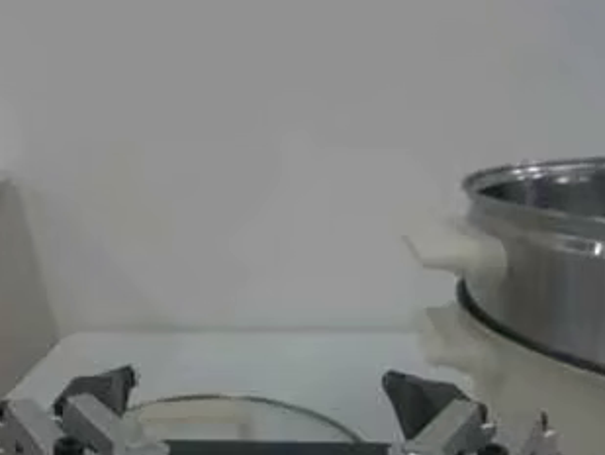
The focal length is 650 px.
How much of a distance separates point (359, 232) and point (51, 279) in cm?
38.3

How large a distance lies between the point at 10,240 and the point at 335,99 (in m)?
0.43

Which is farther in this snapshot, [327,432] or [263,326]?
[263,326]

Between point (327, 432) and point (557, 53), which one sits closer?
point (327, 432)

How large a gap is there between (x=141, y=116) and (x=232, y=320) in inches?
10.43

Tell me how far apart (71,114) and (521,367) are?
1.920 feet

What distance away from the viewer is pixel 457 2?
711 millimetres

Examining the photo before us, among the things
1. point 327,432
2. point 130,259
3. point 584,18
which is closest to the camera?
point 327,432

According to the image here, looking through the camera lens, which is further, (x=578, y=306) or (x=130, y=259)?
(x=130, y=259)

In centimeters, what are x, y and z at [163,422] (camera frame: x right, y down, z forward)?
(-12.3, 17.1, 55.8)

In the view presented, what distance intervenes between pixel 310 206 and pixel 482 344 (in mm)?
388

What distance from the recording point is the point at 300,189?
29.53 inches

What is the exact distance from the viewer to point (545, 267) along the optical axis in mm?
339

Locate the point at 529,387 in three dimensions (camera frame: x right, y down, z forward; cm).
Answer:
(12.2, 8.7, 36.4)

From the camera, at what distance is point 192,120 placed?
74.0 cm

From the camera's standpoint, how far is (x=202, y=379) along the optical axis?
0.65m

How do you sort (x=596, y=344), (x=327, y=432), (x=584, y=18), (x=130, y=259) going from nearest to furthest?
(x=596, y=344) < (x=327, y=432) < (x=584, y=18) < (x=130, y=259)

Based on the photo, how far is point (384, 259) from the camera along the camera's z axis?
76.0cm

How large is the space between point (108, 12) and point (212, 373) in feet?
1.39

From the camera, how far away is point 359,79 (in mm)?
728

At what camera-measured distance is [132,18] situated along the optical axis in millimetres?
723

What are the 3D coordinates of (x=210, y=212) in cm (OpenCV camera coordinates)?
(-11.1, -1.7, 75.8)

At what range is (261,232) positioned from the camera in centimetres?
76.0
